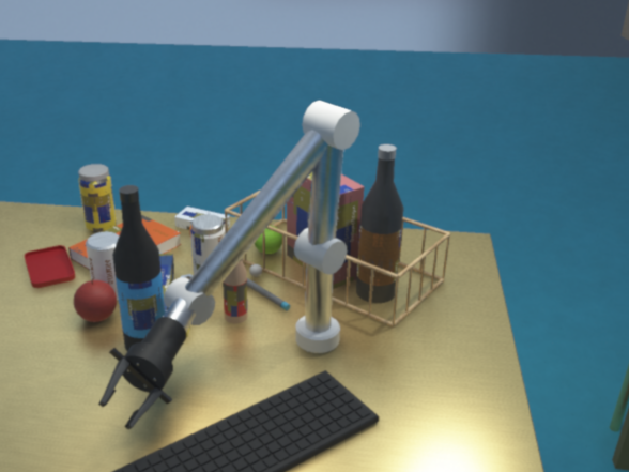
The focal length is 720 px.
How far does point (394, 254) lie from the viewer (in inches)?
52.82

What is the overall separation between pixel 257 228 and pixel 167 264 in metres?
0.359

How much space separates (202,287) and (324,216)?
22.5 cm

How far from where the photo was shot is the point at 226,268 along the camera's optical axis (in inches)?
44.89

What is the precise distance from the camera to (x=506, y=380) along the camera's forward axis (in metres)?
1.205

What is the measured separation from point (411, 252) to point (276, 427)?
605 millimetres

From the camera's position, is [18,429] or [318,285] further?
[318,285]

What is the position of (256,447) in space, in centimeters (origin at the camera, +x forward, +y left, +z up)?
(103.0, 8.4, -30.3)

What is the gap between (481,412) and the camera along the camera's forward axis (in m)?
1.137

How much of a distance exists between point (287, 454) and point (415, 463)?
18.3 cm

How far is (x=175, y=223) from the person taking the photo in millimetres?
1619

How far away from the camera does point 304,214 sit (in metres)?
1.427

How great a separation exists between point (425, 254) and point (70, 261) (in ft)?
2.355

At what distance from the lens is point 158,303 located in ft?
3.914

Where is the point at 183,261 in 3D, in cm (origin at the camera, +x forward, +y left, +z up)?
(149.6, 27.4, -5.4)

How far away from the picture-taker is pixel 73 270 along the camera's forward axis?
143.4 cm

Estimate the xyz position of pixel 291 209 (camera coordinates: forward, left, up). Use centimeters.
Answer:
(146.1, 4.7, 5.4)

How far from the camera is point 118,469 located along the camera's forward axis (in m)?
0.988

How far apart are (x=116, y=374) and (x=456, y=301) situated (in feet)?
2.229
